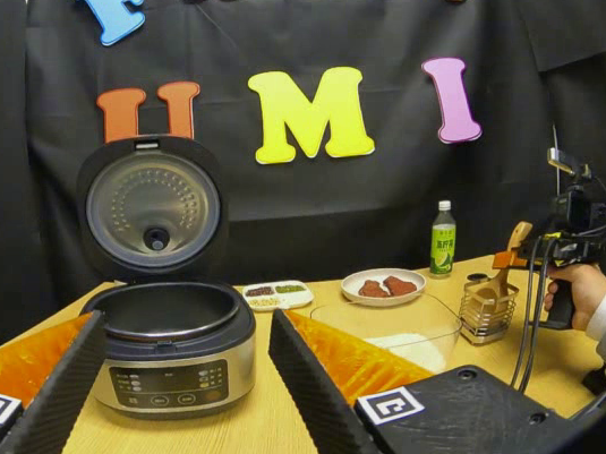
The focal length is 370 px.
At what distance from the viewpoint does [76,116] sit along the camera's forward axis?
900 mm

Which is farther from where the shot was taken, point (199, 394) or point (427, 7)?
point (427, 7)

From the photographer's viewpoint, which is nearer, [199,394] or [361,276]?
[199,394]

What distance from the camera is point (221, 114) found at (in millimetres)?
979

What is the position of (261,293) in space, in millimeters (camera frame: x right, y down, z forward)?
(-94, 185, 865)

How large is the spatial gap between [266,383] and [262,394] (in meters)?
0.031

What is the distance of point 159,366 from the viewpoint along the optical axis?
328 mm

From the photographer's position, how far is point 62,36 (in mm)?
839

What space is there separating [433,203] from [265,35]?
78.0 cm

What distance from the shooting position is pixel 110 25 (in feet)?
2.866

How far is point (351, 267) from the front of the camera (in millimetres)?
1084

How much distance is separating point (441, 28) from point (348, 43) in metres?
0.358

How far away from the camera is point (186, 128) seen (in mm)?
968

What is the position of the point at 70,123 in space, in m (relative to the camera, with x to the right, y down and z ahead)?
(-0.706, -0.344, 0.896)

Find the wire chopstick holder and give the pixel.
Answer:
(485,311)

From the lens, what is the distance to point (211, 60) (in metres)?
0.949

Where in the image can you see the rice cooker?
(171, 345)

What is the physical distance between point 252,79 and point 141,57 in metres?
0.368
